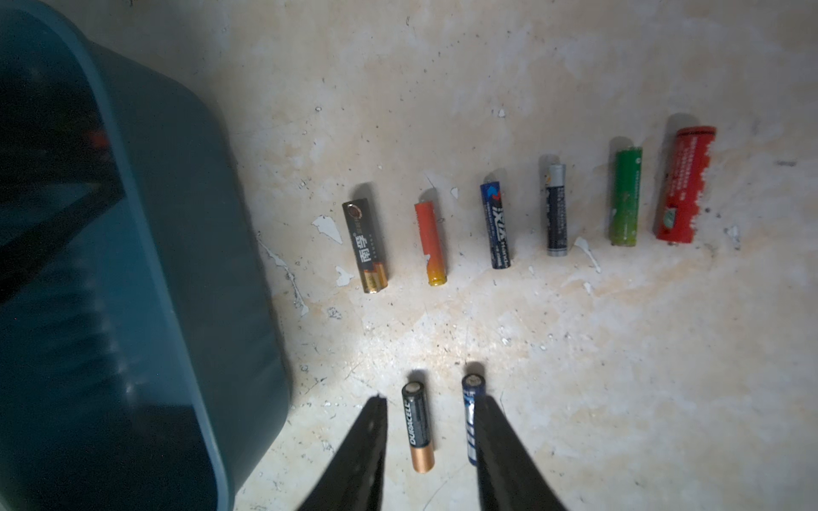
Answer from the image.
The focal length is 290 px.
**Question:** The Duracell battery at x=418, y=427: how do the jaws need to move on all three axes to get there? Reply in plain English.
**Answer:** About 0.5 cm to the left, 7.3 cm down and 4.5 cm forward.

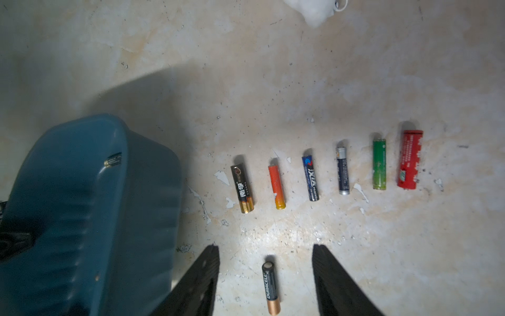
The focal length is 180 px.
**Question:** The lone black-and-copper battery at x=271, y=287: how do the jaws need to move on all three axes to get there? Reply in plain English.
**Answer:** About 0.9 cm to the right, 11.2 cm down and 4.7 cm forward.

